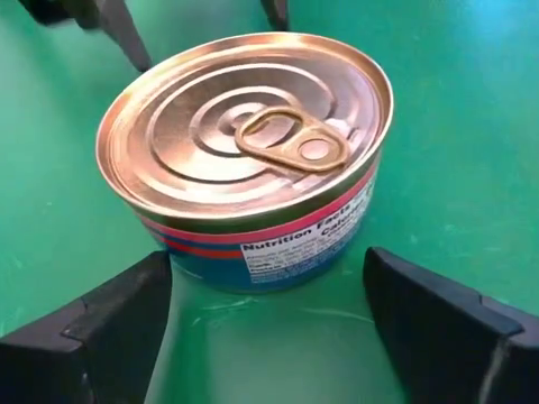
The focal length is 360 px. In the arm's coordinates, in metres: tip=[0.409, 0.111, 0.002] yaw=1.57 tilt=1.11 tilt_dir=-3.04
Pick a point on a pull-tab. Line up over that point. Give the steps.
Pull-tab: pixel (297, 137)
Going straight down, the gripper lands at: (270, 264)
Offset right in the picture ~ 0.012 m
Offset up in the picture ~ 0.014 m
Picture right, in the arm's axes = (cos(yaw), sin(yaw)) = (cos(1.57), sin(1.57)) = (0.001, 1.000)
Picture up, in the arm's axes = (-sin(yaw), cos(yaw)) = (-1.000, 0.001)
Move = offset right * picture right + offset up * picture up = 0.012 * (0.001, 1.000) + 0.014 * (-1.000, 0.001) = (-0.014, 0.012) m
Goal = tip + move = (0.409, 0.111) + (-0.014, 0.012) = (0.395, 0.123) m
Length of the move = sqrt((-0.014)**2 + 0.012**2) = 0.018 m
Already lined up (within 0.02 m)? 0.018 < 0.02, so yes
